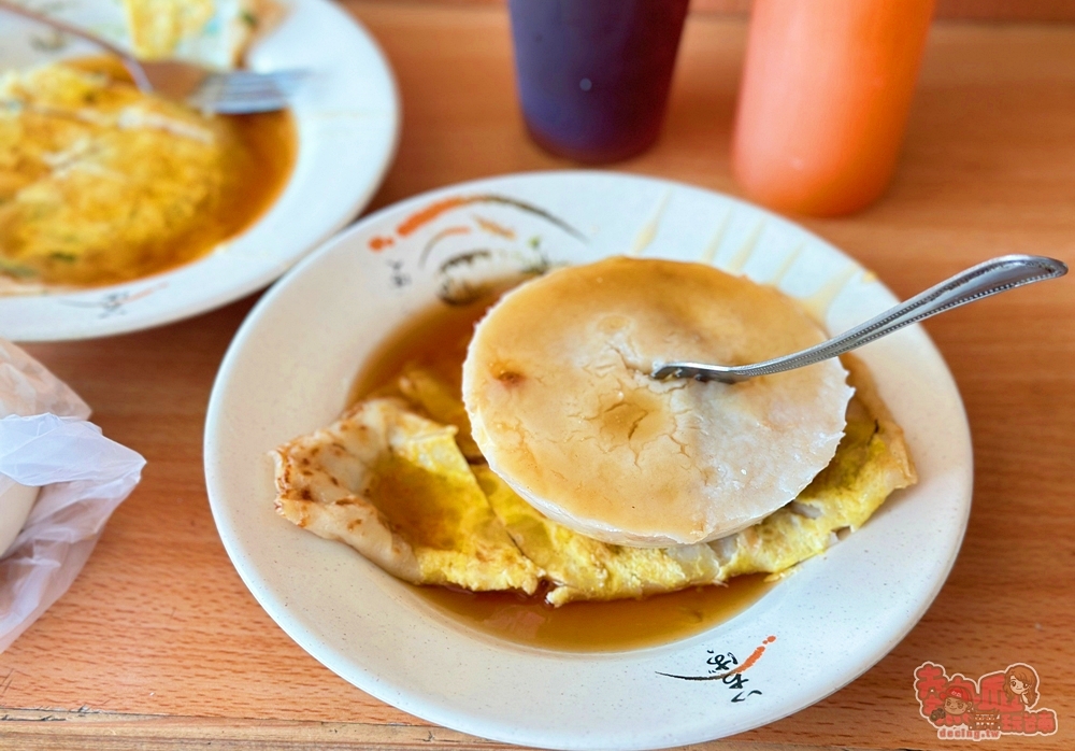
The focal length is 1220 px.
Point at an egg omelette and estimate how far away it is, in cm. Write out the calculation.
Pixel: (518, 547)
Edge pixels: (277, 495), (905, 486)
Size in pixels = sqrt((905 - 277)^2 + (495 - 486)^2) = 628 px
True size ≈ 18.2 cm
Distance = focal length * true size / size in pixels = 1220 * 18.2 / 628 = 35.4 cm
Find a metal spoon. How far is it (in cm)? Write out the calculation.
Pixel: (890, 320)
Edge pixels: (655, 378), (1061, 261)
Size in pixels = sqrt((1061 - 655)^2 + (378 - 261)^2) = 423 px
True size ≈ 10.5 cm
Distance = focal length * true size / size in pixels = 1220 * 10.5 / 423 = 30.3 cm
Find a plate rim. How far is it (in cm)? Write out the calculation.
Pixel: (483, 723)
Edge pixels: (209, 422), (945, 578)
Size in pixels = sqrt((945 - 209)^2 + (578 - 422)^2) = 752 px
True size ≈ 19.6 cm
Distance = focal length * true size / size in pixels = 1220 * 19.6 / 752 = 31.8 cm
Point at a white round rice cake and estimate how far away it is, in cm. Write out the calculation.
Pixel: (638, 422)
Edge pixels: (463, 377), (841, 422)
Size in pixels = sqrt((841 - 463)^2 + (422 - 377)^2) = 381 px
True size ≈ 10.7 cm
Distance = focal length * true size / size in pixels = 1220 * 10.7 / 381 = 34.3 cm
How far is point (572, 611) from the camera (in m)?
0.347
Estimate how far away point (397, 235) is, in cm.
41.9
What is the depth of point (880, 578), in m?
0.330
